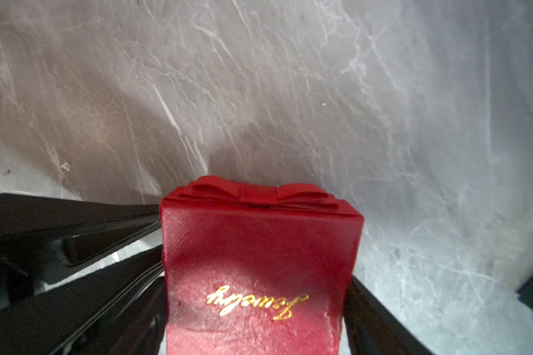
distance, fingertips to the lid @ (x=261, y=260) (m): 0.017
